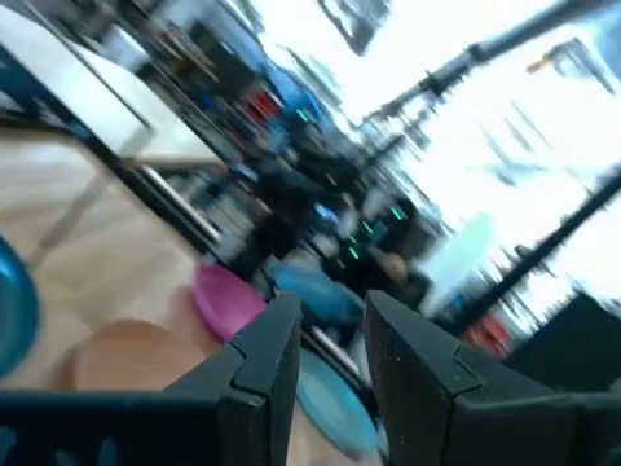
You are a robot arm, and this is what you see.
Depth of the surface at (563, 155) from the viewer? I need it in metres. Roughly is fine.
3.30
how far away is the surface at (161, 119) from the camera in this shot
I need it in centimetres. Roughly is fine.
57
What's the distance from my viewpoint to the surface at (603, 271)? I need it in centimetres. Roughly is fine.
286
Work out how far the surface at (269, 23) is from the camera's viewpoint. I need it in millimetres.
3947
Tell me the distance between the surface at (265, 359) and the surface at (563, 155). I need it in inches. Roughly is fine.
151
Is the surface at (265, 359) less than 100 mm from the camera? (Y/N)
Y
